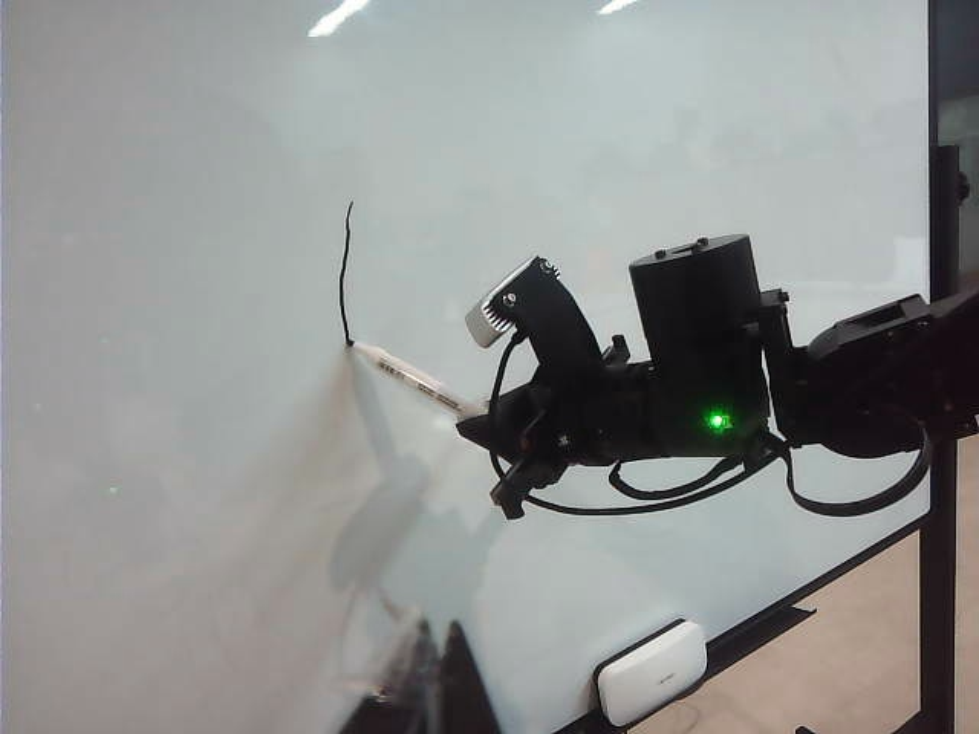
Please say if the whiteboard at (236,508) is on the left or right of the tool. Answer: Left.
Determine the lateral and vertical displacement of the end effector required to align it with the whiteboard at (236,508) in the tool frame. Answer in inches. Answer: The gripper should go 7.3 inches left and 9.9 inches down.
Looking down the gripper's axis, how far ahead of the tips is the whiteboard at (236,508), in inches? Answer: I'd say 12.7 inches.
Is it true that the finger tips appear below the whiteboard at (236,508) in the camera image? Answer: Yes.
